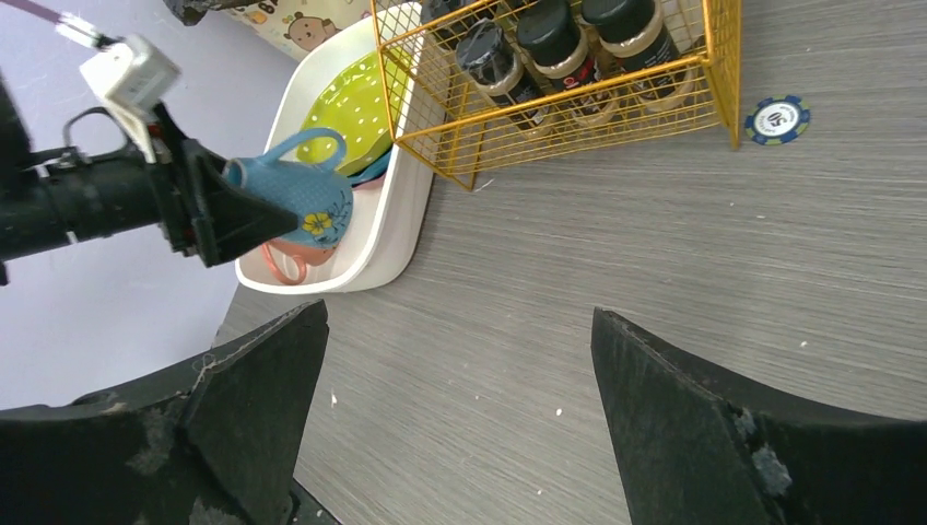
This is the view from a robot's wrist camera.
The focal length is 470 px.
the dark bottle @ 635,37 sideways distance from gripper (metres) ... right: 0.111
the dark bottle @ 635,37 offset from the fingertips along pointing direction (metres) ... 0.221
